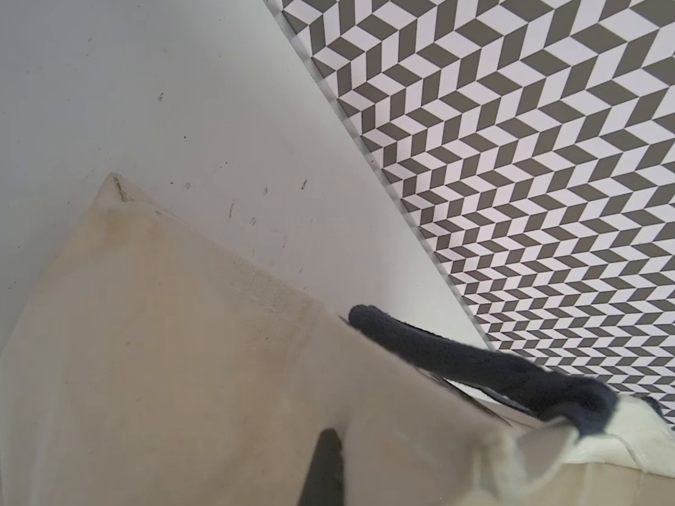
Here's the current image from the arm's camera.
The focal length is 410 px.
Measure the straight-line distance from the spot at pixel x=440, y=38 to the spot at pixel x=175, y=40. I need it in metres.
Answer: Best guess: 0.236 m.
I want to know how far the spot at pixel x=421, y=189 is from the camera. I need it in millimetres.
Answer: Depth: 528 mm.
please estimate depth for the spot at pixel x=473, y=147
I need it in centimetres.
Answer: About 46.1 cm from the camera.
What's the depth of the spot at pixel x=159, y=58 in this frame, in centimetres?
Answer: Its depth is about 32.4 cm.
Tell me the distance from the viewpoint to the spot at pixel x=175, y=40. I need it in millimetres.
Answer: That's 337 mm.
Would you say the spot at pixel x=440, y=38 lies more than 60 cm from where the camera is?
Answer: No
